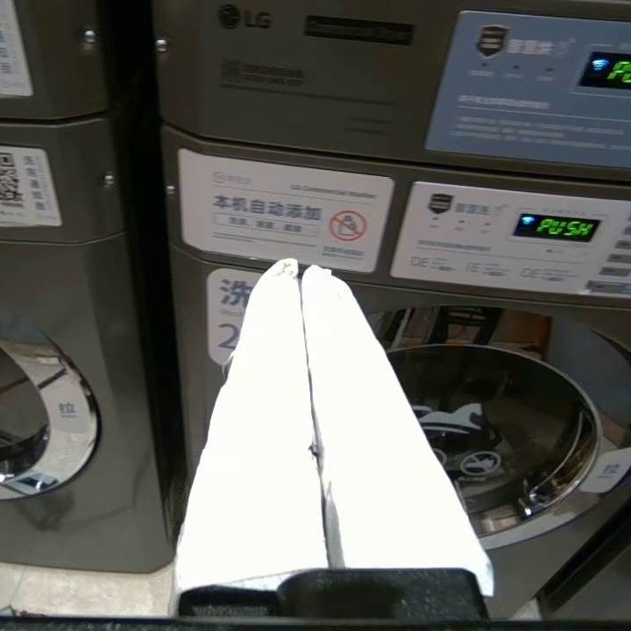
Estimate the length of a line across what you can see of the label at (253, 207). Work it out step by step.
Real span ≈ 19.1 cm
Opposite edges: (181, 198), (383, 226)
Span in pixels = sqrt((383 - 181)^2 + (226 - 198)^2) = 204 px
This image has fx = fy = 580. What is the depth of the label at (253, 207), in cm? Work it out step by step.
Distance = focal length * real span / span in pixels = 580 * 19.1 / 204 = 54.3 cm
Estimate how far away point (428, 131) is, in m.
0.460
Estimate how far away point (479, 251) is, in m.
0.534
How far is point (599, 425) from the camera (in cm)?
70.2
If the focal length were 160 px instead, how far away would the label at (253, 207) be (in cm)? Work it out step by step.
Distance = focal length * real span / span in pixels = 160 * 19.1 / 204 = 15.0 cm
